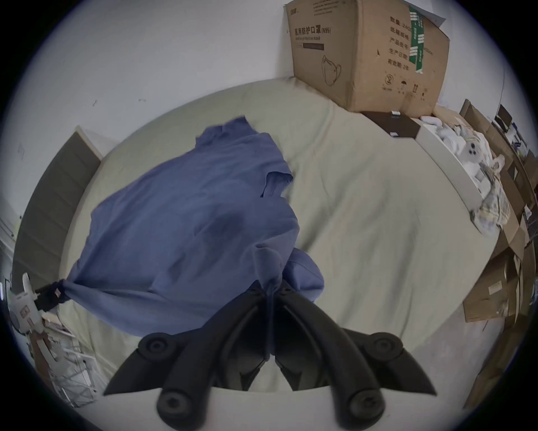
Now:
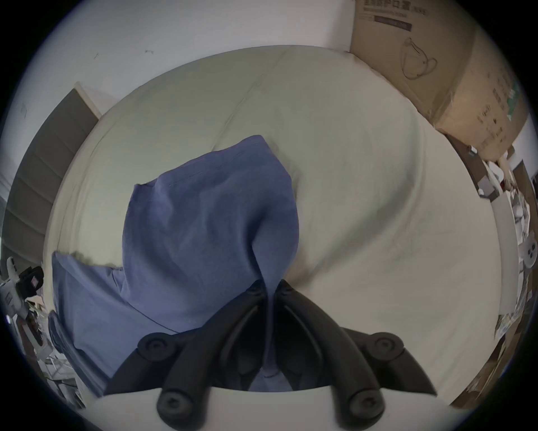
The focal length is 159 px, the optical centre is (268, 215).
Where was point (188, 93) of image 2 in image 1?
[196, 127]
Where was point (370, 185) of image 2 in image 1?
[294, 145]
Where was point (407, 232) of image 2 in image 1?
[314, 155]
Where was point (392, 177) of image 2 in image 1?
[306, 140]
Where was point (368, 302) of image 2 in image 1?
[301, 176]
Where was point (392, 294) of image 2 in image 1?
[312, 173]
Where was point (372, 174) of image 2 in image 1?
[295, 141]
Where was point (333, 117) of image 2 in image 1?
[277, 126]
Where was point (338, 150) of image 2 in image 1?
[279, 137]
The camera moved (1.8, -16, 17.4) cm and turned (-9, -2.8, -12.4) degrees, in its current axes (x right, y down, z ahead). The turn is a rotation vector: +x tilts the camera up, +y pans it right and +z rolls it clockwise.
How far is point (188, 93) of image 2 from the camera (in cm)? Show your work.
In image 1: (196, 127)
Lens distortion: too large to triangulate
Depth by eye ≈ 23.7 cm
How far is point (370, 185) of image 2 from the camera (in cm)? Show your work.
In image 1: (294, 145)
Lens distortion: too large to triangulate
Depth by eye ≈ 12.4 cm
